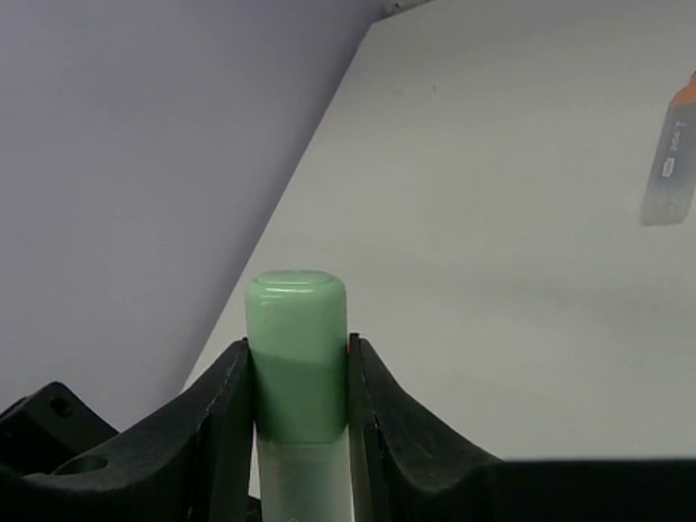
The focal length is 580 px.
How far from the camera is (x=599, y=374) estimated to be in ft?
1.035

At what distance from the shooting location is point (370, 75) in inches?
26.62

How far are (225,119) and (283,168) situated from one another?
3.60 inches

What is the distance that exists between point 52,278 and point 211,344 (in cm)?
17.6

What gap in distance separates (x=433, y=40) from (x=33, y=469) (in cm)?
56.7

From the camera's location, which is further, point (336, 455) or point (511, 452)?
point (511, 452)

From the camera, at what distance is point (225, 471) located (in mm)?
93

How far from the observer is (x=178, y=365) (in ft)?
2.144

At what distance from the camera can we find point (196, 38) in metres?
0.640

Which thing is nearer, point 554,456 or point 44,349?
point 554,456

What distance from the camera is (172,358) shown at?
0.648m

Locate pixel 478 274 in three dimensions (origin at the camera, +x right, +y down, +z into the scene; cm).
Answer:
(9.1, 0.9, 41.1)

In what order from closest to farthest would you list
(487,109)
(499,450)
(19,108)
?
(499,450)
(487,109)
(19,108)

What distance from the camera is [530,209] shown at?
40.6 centimetres

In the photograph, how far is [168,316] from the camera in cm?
64.3

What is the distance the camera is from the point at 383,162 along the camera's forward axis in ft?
1.863

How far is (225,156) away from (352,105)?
15.7 centimetres

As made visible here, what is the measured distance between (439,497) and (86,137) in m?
0.618

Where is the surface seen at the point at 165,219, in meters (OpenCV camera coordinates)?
(-0.201, -0.045, 0.633)

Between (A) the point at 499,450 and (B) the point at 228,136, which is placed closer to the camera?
(A) the point at 499,450

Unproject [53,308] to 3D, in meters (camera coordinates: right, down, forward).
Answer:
(-0.297, 0.047, 0.571)

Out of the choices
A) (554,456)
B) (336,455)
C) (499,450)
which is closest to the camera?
(336,455)

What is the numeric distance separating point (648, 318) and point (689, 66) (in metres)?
0.171
